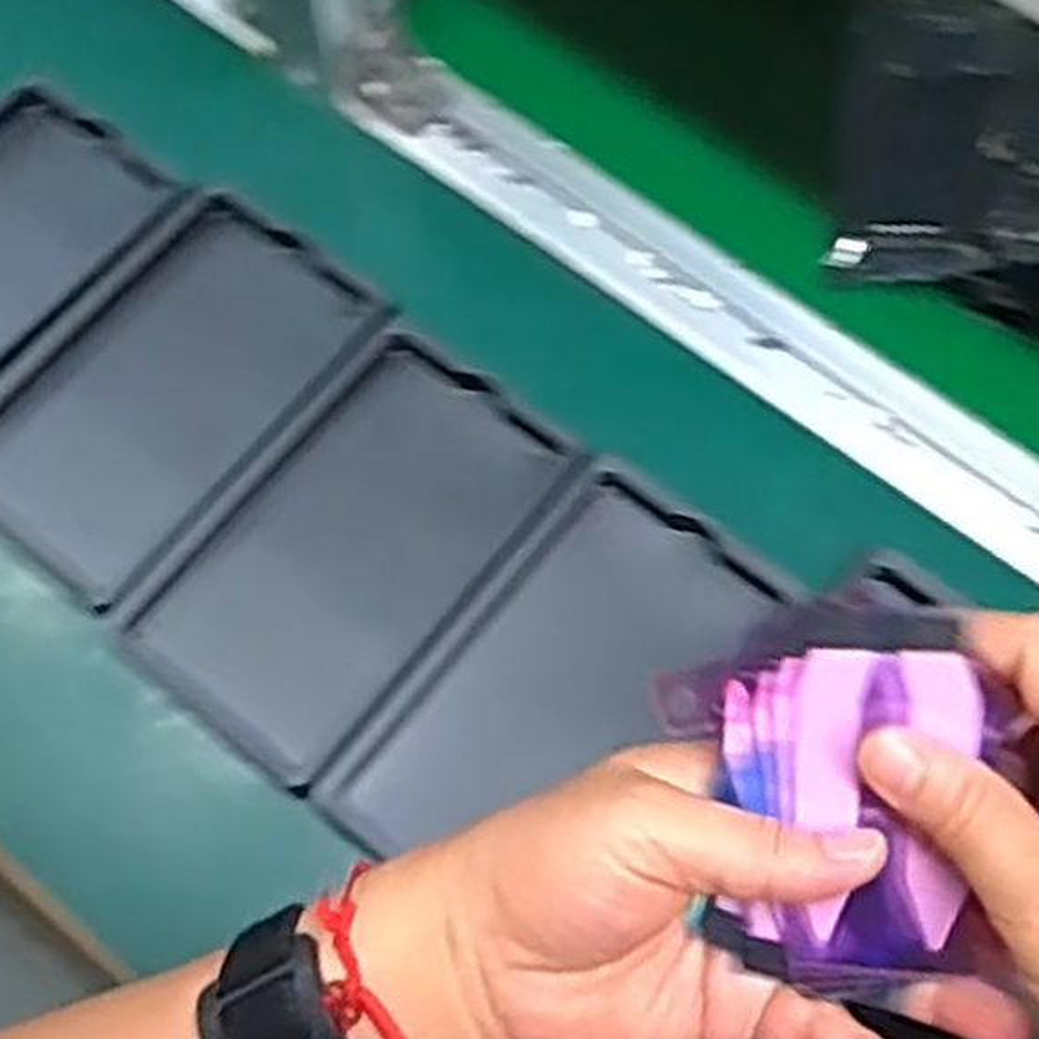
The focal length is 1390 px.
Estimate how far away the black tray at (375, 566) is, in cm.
48.9
